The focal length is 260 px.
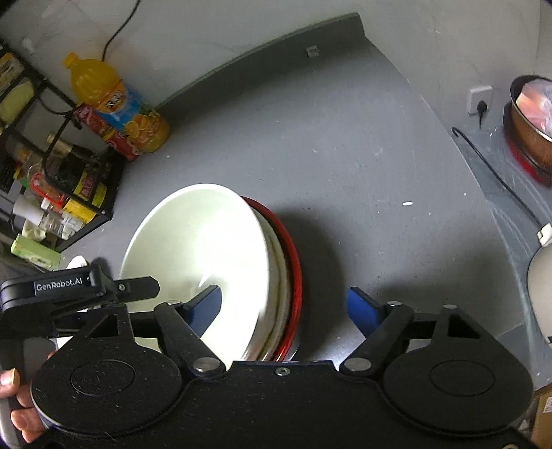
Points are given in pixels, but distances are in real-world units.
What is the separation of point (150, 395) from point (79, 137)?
25.87 inches

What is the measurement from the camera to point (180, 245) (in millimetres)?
190

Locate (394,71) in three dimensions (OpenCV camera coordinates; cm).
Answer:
(16.3, -23.1, 29.9)

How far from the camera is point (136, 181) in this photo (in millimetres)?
453

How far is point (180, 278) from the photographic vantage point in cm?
19.2

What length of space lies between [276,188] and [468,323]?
0.250 metres

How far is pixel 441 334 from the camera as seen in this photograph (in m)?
0.065

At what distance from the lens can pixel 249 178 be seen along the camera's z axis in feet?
1.047

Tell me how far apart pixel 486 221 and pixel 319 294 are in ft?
0.570

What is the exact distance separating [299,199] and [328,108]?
0.142 metres

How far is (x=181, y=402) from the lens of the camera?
0.141 feet

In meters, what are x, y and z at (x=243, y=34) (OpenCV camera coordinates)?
(-0.071, -0.347, 0.358)

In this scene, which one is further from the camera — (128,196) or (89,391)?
(128,196)

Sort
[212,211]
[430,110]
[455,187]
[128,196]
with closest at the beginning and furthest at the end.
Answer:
[212,211]
[455,187]
[430,110]
[128,196]

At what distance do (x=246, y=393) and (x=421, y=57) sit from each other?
2.046 feet

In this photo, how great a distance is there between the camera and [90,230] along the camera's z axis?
1.544ft

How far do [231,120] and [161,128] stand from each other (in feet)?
0.545

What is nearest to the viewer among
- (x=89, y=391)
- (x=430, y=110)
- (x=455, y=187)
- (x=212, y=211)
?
(x=89, y=391)

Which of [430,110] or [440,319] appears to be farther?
[430,110]

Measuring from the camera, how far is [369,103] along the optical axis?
0.958 feet

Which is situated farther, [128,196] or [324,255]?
[128,196]

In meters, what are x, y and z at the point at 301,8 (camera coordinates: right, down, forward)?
(0.031, -0.381, 0.322)

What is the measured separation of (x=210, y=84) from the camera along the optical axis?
1.411 ft
